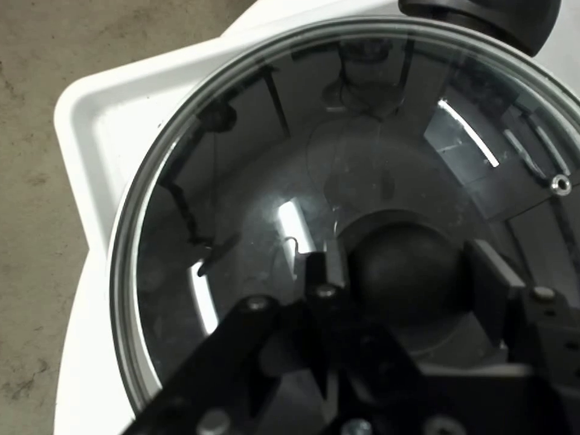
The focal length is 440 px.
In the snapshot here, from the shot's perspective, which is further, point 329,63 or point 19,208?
point 19,208

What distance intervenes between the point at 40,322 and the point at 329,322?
114.6 centimetres

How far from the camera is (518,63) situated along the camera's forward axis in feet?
0.629

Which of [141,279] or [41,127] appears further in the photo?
[41,127]

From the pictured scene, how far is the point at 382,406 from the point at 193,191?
0.476 feet

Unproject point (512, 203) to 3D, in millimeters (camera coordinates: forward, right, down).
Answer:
(196, 102, -6)

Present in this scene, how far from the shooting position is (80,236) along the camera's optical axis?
1.070 m

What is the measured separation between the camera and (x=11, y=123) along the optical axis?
43.61 inches

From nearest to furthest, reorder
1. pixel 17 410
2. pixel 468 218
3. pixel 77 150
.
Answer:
pixel 468 218 → pixel 77 150 → pixel 17 410

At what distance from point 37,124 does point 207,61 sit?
0.955m

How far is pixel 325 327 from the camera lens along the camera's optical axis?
10.7 centimetres

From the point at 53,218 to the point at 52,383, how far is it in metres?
0.380

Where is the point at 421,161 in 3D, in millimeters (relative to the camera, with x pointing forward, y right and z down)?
(201, 61, -26)

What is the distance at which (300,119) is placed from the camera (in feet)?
0.675

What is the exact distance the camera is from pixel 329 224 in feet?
0.634

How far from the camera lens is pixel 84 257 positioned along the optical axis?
1.066 m

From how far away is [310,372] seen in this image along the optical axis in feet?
0.397

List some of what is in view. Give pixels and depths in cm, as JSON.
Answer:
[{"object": "dark round knob", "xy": [403, 266], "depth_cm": 14.5}]
